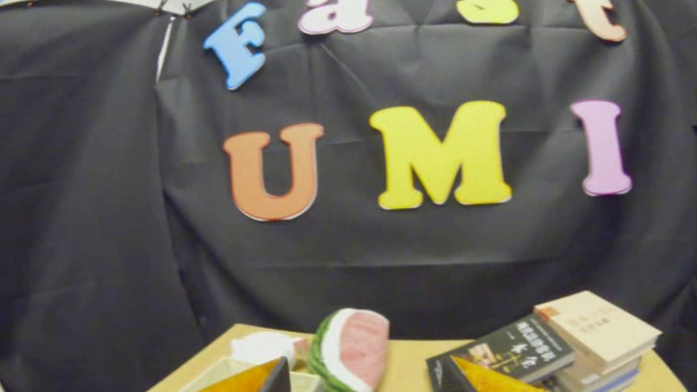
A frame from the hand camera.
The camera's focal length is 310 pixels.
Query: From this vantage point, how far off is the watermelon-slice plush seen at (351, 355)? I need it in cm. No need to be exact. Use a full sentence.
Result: The camera sees the watermelon-slice plush seen at (351, 355) at a depth of 50 centimetres.
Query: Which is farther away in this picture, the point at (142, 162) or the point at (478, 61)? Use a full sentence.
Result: Checking the point at (142, 162) against the point at (478, 61), the farther from the camera turns out to be the point at (142, 162).
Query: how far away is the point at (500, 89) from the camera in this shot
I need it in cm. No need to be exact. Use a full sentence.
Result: Relative to the camera, the point at (500, 89) sits at a depth of 72 centimetres.
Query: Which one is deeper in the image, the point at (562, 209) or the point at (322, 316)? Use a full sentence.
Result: Of the point at (322, 316) and the point at (562, 209), the one sitting further away is the point at (322, 316).
